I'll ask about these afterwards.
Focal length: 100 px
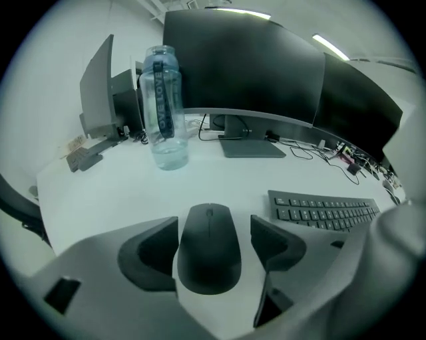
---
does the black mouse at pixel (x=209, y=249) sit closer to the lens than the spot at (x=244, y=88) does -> yes
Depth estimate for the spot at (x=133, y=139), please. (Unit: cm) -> 40.1 centimeters
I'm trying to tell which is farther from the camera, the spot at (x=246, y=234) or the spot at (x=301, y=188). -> the spot at (x=301, y=188)
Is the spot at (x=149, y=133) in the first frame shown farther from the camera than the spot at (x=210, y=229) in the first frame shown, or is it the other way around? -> the spot at (x=149, y=133) in the first frame shown
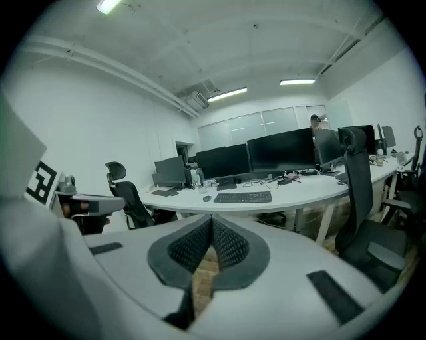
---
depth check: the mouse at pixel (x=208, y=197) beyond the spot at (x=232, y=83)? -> no
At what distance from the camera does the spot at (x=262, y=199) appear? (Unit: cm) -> 61.2 centimeters
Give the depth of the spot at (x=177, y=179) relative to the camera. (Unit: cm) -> 121.3 centimeters
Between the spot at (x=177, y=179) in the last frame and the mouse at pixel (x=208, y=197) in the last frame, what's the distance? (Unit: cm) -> 56.7 centimeters
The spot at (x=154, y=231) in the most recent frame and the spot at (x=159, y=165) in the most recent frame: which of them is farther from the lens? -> the spot at (x=159, y=165) in the most recent frame
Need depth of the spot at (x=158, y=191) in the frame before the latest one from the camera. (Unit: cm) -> 17.2 centimeters
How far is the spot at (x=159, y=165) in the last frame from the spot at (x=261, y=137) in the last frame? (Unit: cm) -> 141.7 centimeters
